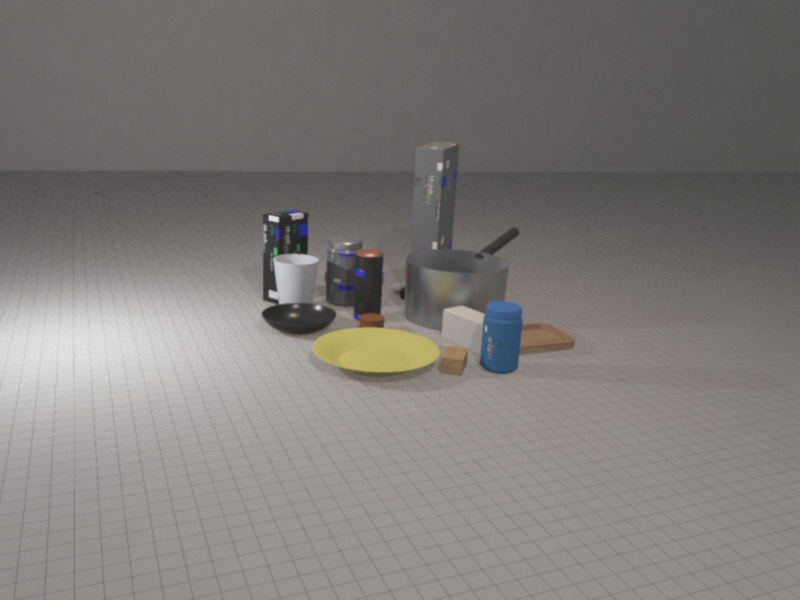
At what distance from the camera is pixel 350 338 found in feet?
4.168

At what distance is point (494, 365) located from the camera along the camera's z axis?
1.180m

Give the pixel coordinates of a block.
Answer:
(454, 361)

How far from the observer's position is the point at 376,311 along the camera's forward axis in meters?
1.401

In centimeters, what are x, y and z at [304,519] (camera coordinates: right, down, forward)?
(-9.9, 22.8, 76.9)

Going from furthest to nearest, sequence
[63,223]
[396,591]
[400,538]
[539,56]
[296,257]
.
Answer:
[539,56] > [63,223] > [296,257] > [400,538] > [396,591]

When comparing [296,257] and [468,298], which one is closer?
[468,298]

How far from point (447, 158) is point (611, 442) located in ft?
2.489

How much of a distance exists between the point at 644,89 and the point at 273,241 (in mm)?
3444

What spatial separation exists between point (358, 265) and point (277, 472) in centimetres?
58.6

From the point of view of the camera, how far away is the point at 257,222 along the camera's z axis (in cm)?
230.5

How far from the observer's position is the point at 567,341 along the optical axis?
4.310 ft

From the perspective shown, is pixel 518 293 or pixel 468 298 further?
pixel 518 293

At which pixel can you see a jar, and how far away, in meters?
(501, 337), 1.165 meters

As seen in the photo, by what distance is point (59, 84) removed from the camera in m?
3.109

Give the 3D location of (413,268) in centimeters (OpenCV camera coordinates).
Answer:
(2.5, -5.9, 138.9)

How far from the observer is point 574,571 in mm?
708

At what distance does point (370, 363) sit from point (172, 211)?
1457 millimetres

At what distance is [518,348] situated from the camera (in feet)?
3.887
